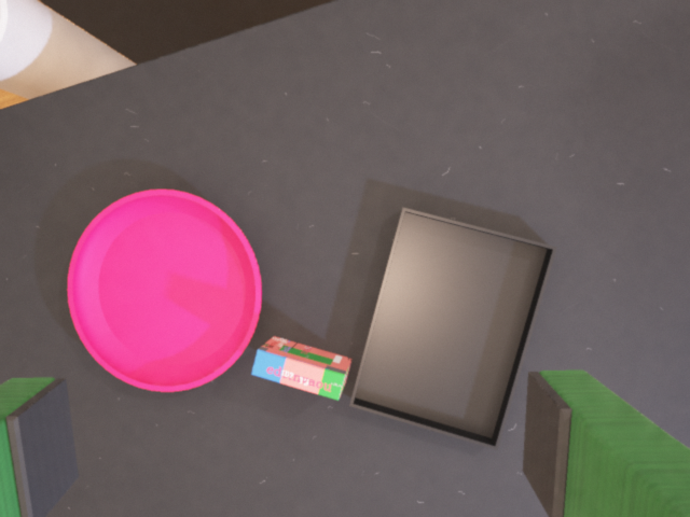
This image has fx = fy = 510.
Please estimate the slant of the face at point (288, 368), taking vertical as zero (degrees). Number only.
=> 90
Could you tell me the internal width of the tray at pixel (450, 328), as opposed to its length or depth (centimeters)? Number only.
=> 11.1
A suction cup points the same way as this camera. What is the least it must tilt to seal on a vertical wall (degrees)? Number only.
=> 83
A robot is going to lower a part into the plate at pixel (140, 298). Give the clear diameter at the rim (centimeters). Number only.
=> 15.2
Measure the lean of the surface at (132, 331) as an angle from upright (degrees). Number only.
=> 90
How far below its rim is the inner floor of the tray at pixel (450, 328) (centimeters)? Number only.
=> 1.6
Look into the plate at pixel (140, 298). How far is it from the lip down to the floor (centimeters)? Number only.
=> 1.5
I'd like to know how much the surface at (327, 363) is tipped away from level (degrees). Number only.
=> 90
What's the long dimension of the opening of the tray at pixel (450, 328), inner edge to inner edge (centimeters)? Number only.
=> 15.3
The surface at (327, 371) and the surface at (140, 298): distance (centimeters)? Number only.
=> 17.4
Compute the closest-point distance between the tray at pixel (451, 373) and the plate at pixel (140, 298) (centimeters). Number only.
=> 8.6
